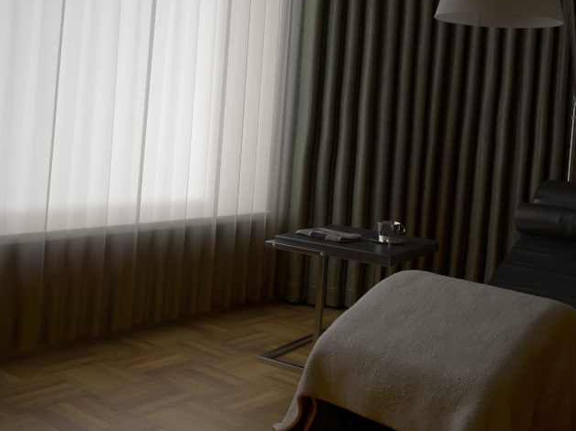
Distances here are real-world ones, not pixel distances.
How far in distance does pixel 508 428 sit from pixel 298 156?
7.42 feet

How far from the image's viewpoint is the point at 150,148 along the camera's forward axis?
3.54 meters

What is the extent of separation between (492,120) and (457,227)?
0.61 meters

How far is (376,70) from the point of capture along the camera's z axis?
13.7ft

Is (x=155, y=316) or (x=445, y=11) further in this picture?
(x=155, y=316)

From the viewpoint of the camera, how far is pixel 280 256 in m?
4.32

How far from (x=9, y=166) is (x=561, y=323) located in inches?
79.0

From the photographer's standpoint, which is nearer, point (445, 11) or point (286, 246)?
point (445, 11)

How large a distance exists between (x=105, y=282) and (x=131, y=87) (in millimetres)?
835

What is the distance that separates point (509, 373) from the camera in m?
2.24

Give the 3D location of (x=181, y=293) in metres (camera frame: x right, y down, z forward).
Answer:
(-0.50, 0.36, 3.84)

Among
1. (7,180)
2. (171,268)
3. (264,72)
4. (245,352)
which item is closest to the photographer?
(7,180)

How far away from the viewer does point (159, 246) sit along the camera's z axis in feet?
12.0

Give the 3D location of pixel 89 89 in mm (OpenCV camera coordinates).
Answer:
(-799, -505, 3219)

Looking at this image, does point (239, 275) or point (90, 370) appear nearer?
point (90, 370)

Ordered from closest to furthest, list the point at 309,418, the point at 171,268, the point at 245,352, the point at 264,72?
the point at 309,418, the point at 245,352, the point at 171,268, the point at 264,72

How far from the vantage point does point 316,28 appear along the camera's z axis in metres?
4.07

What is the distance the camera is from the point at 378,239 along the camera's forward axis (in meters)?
3.40

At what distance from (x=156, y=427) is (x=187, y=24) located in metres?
1.79

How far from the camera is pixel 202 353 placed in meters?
3.44

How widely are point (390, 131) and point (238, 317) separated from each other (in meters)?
1.22

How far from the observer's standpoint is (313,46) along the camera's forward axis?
4083 mm

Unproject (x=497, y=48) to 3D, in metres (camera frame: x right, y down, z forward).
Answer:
(1.12, -0.89, 4.20)
